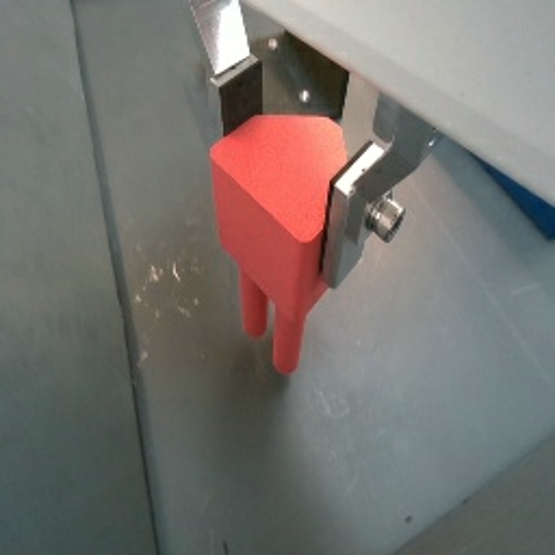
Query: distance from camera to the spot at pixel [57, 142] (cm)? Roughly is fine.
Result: 26 cm.
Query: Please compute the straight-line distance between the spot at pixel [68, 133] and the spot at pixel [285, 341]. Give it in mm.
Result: 224 mm.
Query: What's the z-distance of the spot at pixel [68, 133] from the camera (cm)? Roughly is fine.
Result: 27 cm.
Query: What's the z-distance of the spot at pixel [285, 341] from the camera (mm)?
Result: 178 mm.
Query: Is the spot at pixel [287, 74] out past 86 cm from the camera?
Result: No.
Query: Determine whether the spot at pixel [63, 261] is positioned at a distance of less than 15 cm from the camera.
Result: No.
